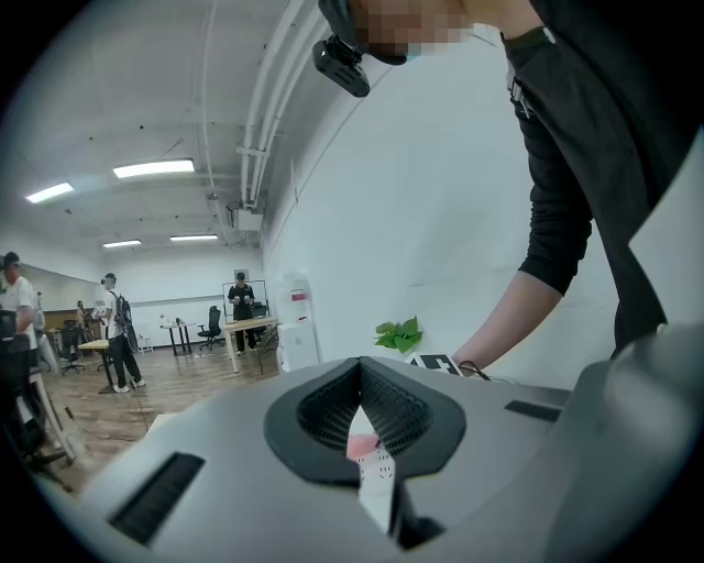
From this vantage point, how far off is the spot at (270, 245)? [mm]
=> That's 3306 mm.
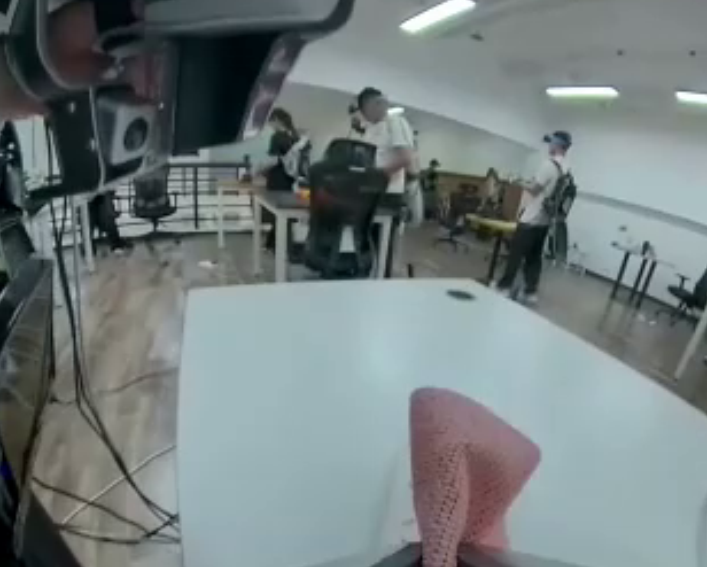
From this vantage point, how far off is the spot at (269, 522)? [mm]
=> That's 202 mm.
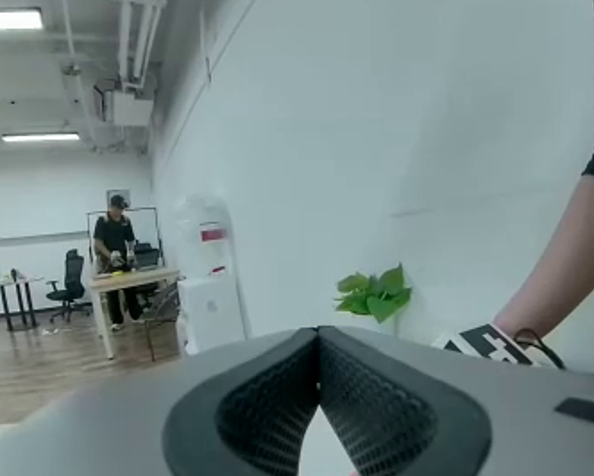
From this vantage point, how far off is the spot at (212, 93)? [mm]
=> That's 1558 mm.
